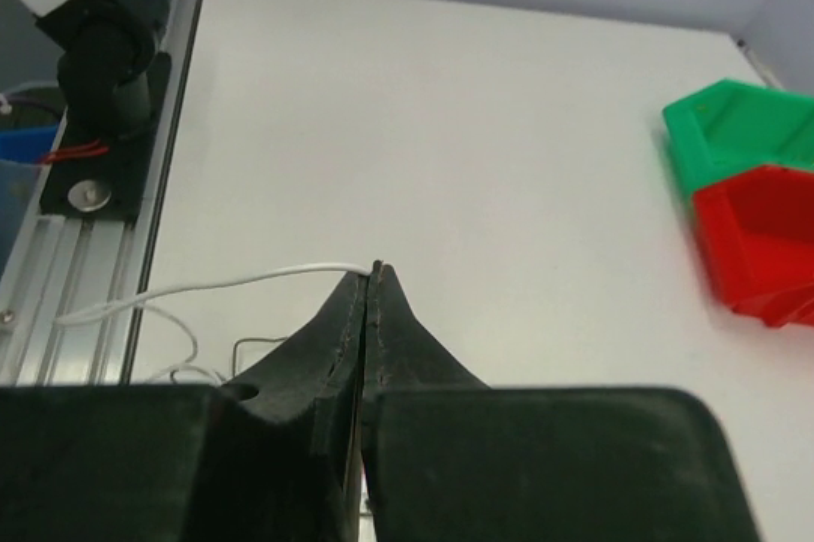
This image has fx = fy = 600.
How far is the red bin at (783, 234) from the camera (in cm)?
51.2
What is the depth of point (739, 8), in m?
0.823
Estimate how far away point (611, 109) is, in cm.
65.4
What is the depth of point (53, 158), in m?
0.461
